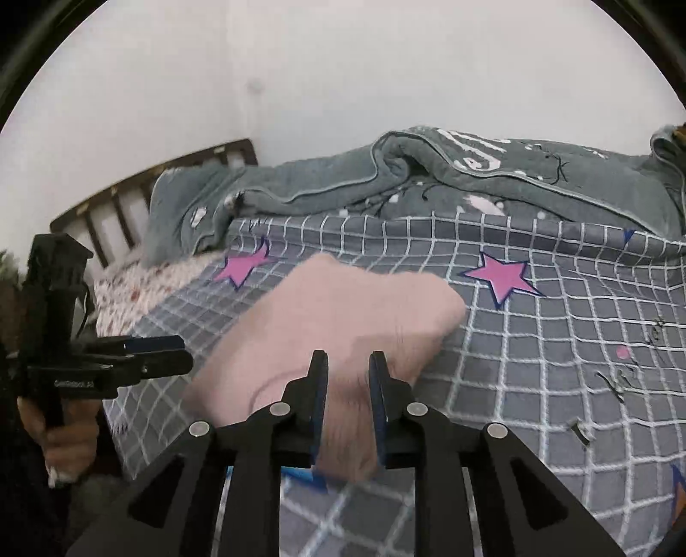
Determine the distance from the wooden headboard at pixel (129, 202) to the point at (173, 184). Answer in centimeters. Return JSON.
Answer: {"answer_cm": 22.9}
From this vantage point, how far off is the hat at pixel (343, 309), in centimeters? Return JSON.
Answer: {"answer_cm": 25.0}
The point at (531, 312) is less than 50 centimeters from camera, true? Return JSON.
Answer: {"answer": true}
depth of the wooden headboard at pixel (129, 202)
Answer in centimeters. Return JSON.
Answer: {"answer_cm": 68.9}
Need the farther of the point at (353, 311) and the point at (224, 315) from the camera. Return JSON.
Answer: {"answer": "point at (224, 315)"}
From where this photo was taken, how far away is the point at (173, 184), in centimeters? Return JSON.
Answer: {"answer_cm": 69.0}
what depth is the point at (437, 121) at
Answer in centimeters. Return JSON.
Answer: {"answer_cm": 65.4}
